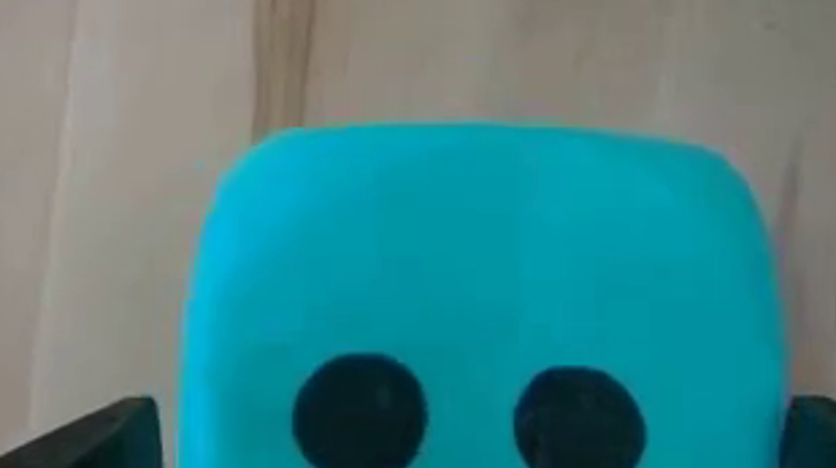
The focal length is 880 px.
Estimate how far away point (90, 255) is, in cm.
19.8
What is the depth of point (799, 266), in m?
0.186
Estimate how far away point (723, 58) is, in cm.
18.7
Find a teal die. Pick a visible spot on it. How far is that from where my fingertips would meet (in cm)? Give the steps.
Where the fingertips would meet: pixel (478, 429), depth ≈ 11.0 cm
Teal die: pixel (477, 455), depth ≈ 10.8 cm
Forward = object depth - fingertip depth = 10.8 - 11.0 = -0.2 cm
Right of the fingertips ≈ 0.0 cm
Down from the fingertips ≈ 0.3 cm
Total distance = √(forward² + right² + down²) = √((-0.2)² + 0.0² + 0.3²) = 0.4 cm
